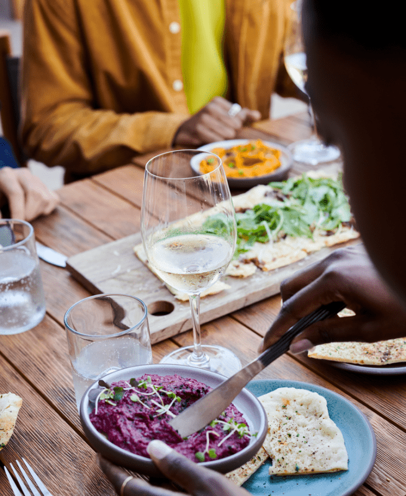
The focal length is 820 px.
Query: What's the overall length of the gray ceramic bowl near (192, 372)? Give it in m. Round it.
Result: 0.14m
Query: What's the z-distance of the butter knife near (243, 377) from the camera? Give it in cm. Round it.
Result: 64cm
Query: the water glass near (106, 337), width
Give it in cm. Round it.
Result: 9cm
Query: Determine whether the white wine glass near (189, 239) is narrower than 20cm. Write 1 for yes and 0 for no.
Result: 1
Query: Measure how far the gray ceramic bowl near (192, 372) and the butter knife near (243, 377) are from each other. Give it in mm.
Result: 50mm
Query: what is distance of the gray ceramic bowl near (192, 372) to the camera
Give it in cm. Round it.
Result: 67cm
